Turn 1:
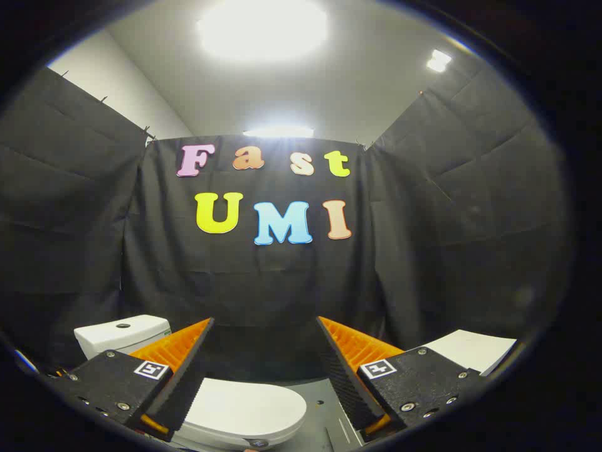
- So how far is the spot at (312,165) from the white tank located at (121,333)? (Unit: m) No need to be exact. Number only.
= 1.60
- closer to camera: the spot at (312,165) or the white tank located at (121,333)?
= white tank located at (121,333)
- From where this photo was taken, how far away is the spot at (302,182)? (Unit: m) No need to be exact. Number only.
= 1.44
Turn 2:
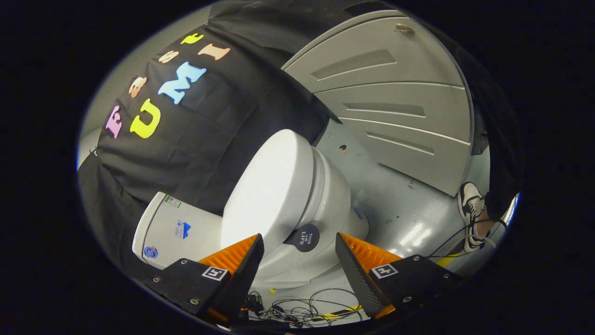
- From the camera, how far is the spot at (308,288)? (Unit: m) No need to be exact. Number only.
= 0.42
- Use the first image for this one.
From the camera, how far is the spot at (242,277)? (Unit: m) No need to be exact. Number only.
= 1.08
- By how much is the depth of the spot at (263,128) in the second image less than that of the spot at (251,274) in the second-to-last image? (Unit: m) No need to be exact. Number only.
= 0.16
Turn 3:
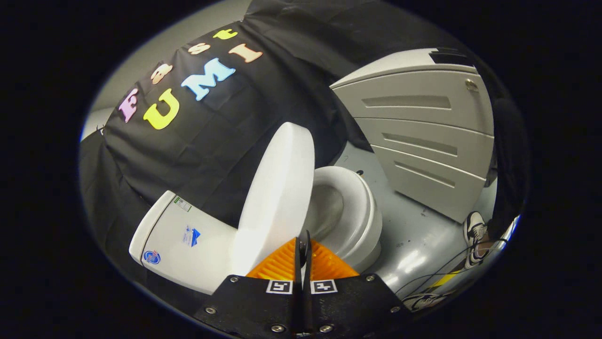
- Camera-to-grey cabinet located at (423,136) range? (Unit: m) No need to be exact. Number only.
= 0.23
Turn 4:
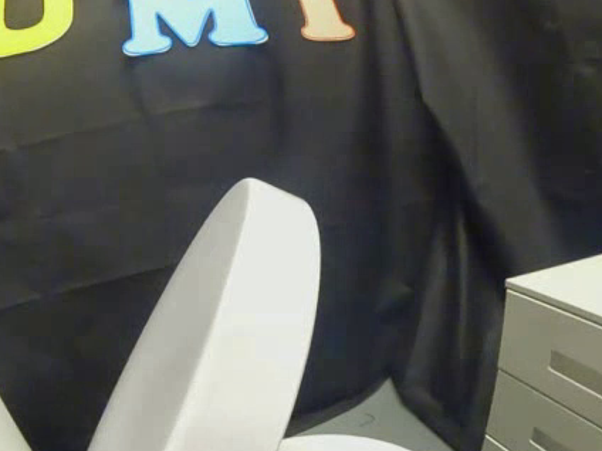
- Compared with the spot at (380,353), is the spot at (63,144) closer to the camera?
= Yep.
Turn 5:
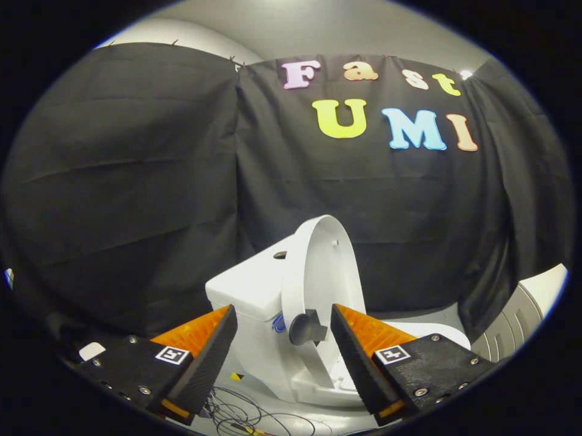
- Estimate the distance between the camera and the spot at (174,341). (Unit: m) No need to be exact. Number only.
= 0.08
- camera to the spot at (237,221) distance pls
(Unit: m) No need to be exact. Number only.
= 1.13
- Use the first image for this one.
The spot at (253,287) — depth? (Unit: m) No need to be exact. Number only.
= 1.06
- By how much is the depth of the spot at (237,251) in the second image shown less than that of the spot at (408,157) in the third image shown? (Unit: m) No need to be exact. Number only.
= 0.21
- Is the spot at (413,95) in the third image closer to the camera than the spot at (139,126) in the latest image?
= Yep.
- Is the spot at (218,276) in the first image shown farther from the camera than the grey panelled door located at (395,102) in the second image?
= Yep.
